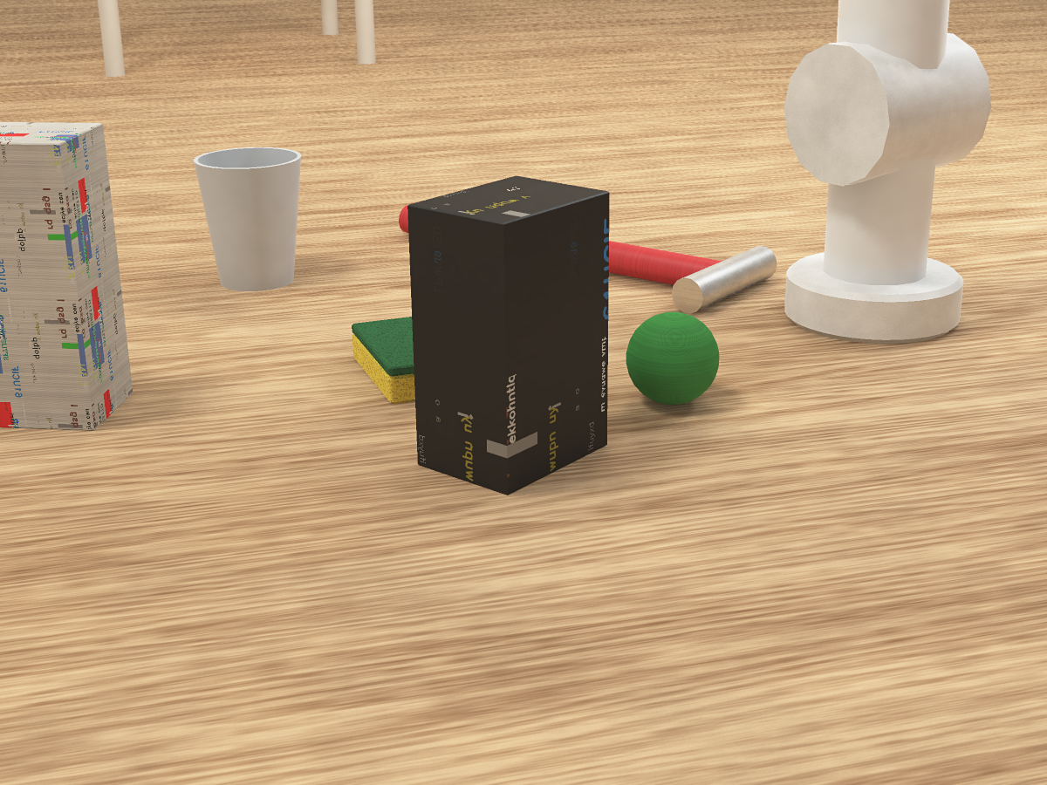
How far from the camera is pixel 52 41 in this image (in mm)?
2589

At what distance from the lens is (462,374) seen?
779 millimetres

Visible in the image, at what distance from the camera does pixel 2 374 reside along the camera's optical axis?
0.869 m

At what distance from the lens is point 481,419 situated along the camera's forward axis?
0.780 meters

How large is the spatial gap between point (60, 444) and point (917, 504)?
48.4cm

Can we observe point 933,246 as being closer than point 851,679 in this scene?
No

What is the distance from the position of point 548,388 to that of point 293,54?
1742mm

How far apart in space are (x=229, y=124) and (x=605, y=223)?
44.18 inches

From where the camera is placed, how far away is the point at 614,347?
100.9cm

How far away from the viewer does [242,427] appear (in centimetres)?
87.8

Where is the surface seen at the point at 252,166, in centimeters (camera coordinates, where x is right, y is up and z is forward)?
(-21.6, 18.0, 117.4)

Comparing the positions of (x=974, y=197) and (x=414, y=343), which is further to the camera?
(x=974, y=197)

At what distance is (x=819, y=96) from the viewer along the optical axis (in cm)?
99.0

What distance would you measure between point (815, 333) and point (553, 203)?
33.0 centimetres

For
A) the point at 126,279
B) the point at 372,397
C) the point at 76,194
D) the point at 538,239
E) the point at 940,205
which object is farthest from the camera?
the point at 940,205

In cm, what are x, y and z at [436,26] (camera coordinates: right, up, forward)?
(-16.1, 67.8, 273.0)

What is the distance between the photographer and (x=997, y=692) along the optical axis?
1.966ft
